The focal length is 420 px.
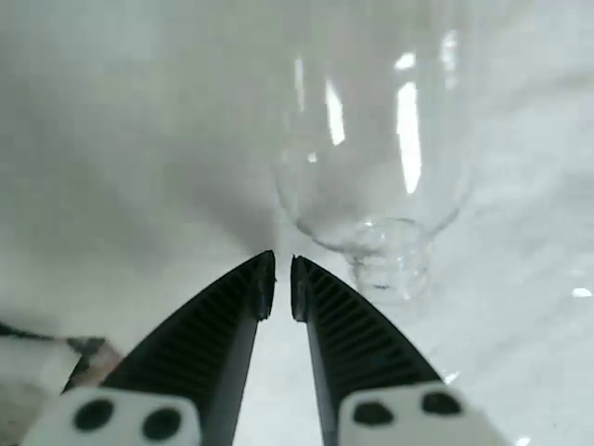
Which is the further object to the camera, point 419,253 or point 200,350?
point 419,253

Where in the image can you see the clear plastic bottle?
(370,158)

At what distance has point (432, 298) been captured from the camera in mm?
140

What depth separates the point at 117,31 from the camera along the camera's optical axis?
0.107 m

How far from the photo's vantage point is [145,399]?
0.075 metres

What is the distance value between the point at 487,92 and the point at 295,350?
101 mm

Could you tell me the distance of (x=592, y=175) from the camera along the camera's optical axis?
0.404 feet

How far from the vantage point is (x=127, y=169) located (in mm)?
122

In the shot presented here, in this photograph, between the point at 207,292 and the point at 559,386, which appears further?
the point at 559,386

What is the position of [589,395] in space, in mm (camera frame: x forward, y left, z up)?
(159, -113, -67)

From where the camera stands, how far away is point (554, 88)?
0.113 metres

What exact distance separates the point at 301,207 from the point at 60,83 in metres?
0.073

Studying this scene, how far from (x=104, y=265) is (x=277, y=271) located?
5.5 cm

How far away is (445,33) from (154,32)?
0.242ft

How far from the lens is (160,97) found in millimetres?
113

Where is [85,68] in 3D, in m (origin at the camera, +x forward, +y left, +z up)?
(0.110, 0.054, 0.039)

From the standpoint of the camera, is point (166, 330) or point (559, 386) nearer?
point (166, 330)

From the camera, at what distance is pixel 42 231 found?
0.423 feet
